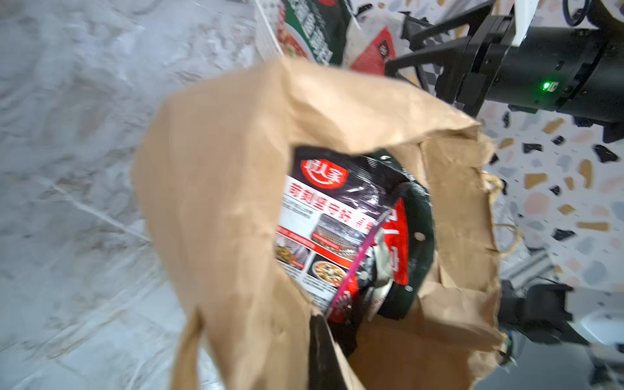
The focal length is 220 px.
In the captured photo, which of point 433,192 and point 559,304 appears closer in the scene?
point 433,192

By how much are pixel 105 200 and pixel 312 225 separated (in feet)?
0.996

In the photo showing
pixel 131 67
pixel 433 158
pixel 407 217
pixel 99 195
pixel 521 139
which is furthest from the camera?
pixel 521 139

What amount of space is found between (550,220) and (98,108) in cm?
101.0

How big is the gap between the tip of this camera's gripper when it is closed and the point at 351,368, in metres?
0.139

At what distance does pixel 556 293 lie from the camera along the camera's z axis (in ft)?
1.238

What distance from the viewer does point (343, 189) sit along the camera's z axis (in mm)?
195

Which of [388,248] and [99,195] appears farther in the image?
[99,195]

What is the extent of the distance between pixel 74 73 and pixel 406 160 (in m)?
0.479

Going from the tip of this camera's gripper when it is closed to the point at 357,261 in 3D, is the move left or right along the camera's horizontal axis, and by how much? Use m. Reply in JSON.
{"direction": "right", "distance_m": 0.044}

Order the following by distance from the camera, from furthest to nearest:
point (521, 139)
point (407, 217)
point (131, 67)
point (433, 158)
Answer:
point (521, 139) → point (131, 67) → point (407, 217) → point (433, 158)

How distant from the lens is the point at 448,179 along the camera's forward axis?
0.564 ft

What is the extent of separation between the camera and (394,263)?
0.654 feet

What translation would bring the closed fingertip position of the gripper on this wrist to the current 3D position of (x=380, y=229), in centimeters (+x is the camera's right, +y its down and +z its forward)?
(6.7, -2.6, 10.8)

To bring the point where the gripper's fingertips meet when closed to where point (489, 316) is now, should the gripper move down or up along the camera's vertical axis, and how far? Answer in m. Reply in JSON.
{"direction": "down", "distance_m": 0.039}

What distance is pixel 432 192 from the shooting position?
0.181 metres

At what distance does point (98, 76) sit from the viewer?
33.6 centimetres

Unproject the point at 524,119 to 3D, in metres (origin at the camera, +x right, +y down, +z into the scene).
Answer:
(0.585, -0.210, 0.590)

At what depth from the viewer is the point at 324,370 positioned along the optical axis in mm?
68

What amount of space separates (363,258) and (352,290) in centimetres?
2.8

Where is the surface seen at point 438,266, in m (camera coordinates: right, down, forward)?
(0.123, 0.057, 0.205)

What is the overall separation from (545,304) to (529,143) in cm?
42.4

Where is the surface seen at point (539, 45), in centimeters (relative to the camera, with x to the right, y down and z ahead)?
(18.8, -12.0, 17.8)

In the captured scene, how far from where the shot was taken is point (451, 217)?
0.608 feet

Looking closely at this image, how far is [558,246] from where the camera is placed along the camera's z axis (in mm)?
580

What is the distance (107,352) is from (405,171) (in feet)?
1.272
